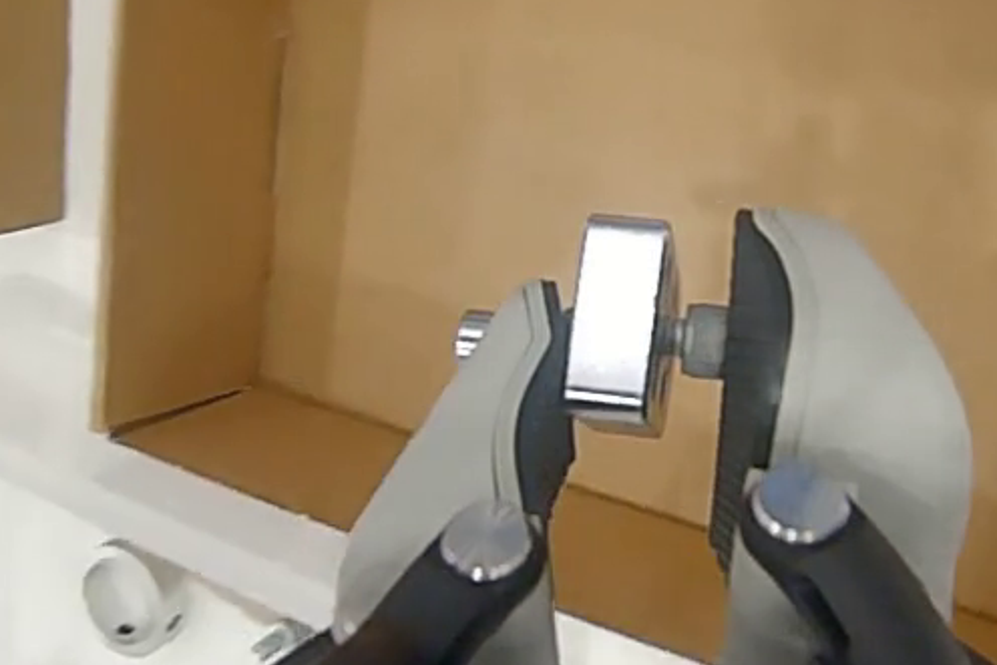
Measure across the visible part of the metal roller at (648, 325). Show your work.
Physical size ≈ 2.7 cm
Edges: (637, 432), (659, 222)
Apparent size = √((659 − 637)² + (432 − 222)²) = 211 px
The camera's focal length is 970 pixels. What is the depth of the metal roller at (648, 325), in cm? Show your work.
Distance from the camera = focal length × physical size ÷ apparent size = 970 × 2.7 ÷ 211 = 12.4 cm
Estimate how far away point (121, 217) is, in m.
0.286
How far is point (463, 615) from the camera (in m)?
0.083
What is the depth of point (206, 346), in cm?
32.8
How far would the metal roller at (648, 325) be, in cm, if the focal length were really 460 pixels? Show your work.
Distance from the camera = focal length × physical size ÷ apparent size = 460 × 2.7 ÷ 211 = 5.9 cm
